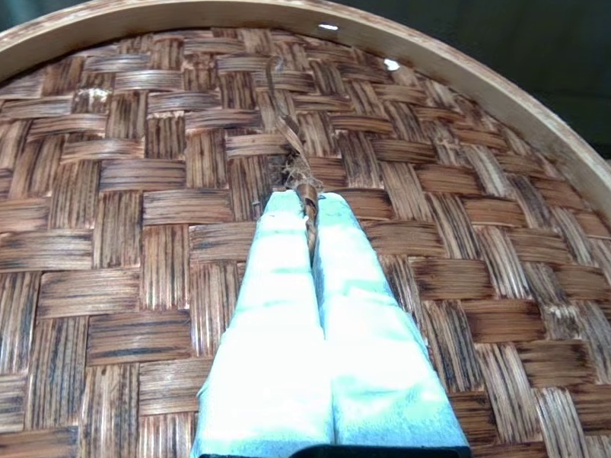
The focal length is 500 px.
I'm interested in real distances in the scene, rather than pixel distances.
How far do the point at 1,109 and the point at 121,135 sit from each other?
4.5cm

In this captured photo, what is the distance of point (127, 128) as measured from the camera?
167 mm

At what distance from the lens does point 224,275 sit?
14.1 centimetres

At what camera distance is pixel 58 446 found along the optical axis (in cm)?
10.9

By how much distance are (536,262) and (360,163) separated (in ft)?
0.21

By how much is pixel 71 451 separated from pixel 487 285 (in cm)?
12.0

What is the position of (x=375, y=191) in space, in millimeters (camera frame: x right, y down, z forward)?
(23, -13, 169)

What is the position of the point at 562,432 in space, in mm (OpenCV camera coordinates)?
(64, 51, 130)

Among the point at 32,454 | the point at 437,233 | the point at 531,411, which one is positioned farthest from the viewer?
the point at 437,233

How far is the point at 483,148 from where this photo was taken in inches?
7.43

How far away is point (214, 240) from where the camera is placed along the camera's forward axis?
0.14m

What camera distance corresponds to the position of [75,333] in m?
0.12

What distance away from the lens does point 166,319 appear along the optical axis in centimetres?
12.9

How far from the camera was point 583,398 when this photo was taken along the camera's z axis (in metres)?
0.13

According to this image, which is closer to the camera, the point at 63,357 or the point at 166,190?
the point at 63,357

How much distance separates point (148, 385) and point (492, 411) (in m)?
0.09

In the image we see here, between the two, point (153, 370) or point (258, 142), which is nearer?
point (153, 370)

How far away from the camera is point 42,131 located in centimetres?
16.1

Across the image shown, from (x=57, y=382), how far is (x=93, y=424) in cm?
1.4

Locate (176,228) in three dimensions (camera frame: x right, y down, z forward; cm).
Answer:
(-3.9, 0.0, 14.6)

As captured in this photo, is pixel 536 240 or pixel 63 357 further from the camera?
pixel 536 240

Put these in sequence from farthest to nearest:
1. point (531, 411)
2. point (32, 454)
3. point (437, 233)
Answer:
point (437, 233)
point (531, 411)
point (32, 454)

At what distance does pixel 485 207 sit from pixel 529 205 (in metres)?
0.02
